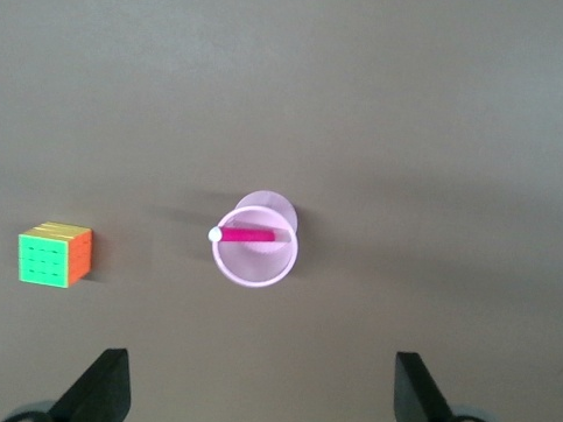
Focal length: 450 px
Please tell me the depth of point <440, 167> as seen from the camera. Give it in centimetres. ~54.1 cm
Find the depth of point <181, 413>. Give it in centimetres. ~65.5 cm
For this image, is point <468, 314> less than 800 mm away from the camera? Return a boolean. true
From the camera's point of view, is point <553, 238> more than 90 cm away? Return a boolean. false
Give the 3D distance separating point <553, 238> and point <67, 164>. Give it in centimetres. ~61.9 cm
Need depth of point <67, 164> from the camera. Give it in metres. ~0.582 m
